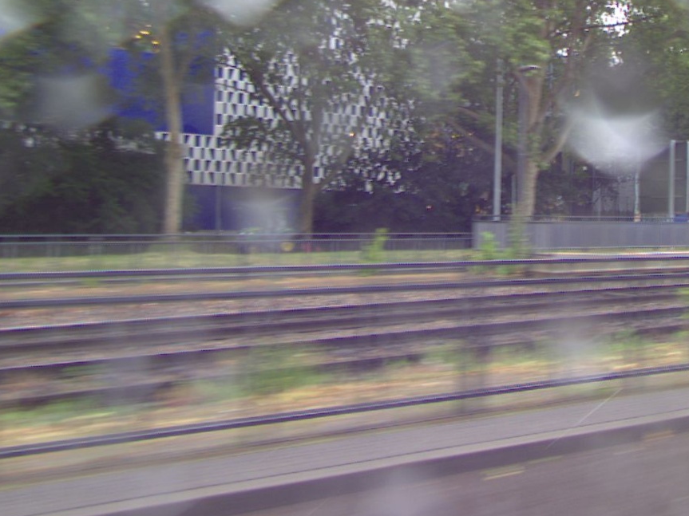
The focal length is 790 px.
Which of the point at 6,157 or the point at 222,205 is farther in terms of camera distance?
the point at 222,205

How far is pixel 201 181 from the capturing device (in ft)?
177

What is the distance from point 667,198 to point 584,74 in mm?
14048

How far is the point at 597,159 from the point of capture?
5384cm

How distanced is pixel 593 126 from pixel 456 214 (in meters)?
14.1

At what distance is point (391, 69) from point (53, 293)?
1561 cm

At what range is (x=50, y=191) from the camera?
38.5 meters

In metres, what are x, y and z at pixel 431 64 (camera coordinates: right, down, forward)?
(3.07, -6.57, 27.27)

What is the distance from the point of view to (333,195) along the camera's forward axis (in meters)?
46.1

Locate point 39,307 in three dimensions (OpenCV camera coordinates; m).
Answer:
(-4.54, 0.68, 12.61)

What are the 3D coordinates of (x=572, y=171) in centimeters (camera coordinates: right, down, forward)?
(1452, -528, 4857)

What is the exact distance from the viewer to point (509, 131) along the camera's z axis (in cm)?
3113

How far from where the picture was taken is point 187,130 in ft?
174

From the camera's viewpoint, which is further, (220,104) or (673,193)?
(220,104)

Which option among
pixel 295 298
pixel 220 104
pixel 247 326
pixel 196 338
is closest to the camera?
pixel 196 338

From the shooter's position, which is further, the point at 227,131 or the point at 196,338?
the point at 227,131

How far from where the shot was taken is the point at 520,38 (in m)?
24.7

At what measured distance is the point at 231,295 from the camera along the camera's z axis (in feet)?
45.1

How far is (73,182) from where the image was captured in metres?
33.0

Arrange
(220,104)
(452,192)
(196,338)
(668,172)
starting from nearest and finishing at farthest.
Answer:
(196,338)
(668,172)
(452,192)
(220,104)

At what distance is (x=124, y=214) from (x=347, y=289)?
22.7 m

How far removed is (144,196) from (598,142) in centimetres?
3067

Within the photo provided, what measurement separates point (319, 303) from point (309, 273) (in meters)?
2.46
